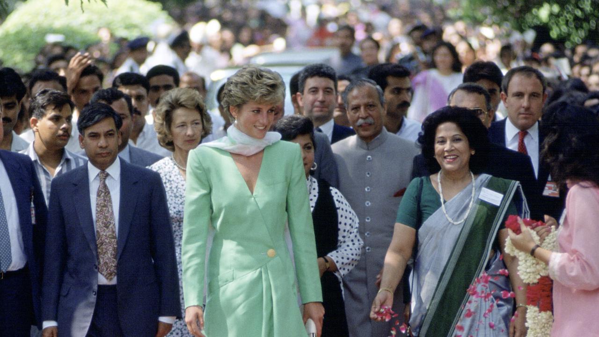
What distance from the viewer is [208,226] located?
1053cm

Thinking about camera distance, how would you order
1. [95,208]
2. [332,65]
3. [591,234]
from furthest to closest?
[332,65] > [95,208] > [591,234]

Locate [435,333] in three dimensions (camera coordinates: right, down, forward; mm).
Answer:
(816, 990, 11867)

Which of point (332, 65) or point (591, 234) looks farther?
point (332, 65)

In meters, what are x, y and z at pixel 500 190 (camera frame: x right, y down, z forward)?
(1.22, 0.13, 11.98)

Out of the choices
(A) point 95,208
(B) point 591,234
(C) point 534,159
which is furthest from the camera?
(C) point 534,159

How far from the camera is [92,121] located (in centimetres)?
1252

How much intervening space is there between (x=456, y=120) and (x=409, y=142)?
8.15 ft

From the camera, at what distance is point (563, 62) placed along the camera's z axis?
29984 millimetres

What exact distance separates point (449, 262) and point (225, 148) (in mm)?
1907

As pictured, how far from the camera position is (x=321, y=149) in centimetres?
1427

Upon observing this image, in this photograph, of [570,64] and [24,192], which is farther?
[570,64]

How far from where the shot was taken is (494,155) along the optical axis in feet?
43.8

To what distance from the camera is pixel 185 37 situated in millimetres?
27922

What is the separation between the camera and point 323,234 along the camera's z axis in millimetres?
12789

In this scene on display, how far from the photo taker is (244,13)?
202 feet

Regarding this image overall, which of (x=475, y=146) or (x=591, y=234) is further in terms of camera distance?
(x=475, y=146)

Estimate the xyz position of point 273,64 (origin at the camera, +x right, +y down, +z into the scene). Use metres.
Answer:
(-0.39, -1.56, 29.78)

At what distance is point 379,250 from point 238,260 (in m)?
3.77

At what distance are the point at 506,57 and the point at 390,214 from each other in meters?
16.3

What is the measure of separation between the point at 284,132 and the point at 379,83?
461 cm

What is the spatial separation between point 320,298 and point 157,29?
75.3 ft

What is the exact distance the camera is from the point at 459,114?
40.7ft
